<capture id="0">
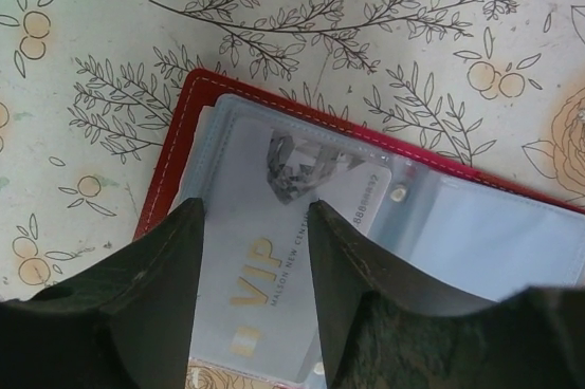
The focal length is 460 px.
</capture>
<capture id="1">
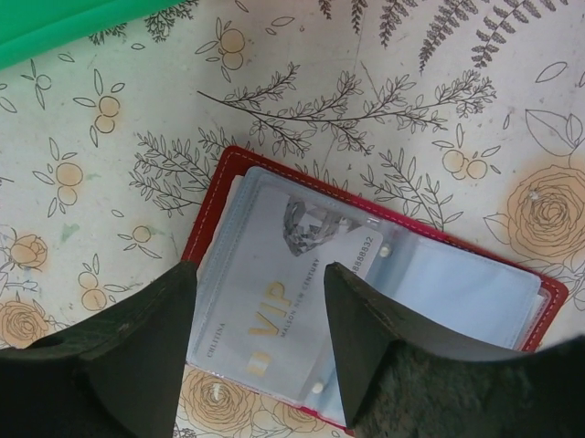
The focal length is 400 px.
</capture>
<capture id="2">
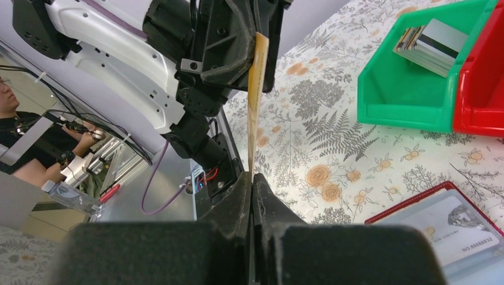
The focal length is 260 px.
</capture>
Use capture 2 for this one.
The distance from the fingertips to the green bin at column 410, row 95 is 34.8 cm.
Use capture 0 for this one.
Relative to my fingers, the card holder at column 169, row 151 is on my left.
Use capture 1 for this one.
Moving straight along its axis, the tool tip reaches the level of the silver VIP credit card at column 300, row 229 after 2.1 cm.
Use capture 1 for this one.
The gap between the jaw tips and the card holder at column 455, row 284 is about 8.2 cm.
